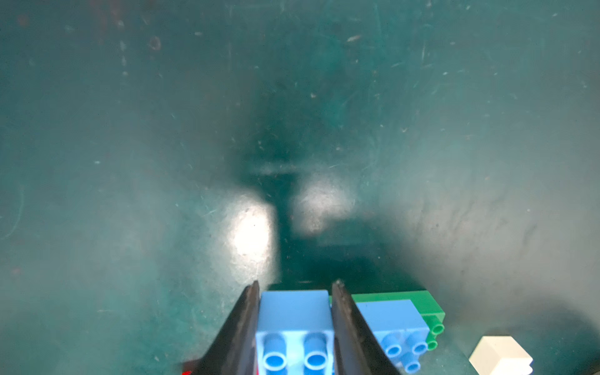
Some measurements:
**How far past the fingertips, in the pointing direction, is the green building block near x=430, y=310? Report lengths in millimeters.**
31 mm

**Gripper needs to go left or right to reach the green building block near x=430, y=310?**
right

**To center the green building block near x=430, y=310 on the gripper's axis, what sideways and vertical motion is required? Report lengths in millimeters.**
right: 93 mm, down: 54 mm

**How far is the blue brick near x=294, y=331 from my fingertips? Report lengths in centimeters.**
1.5 cm

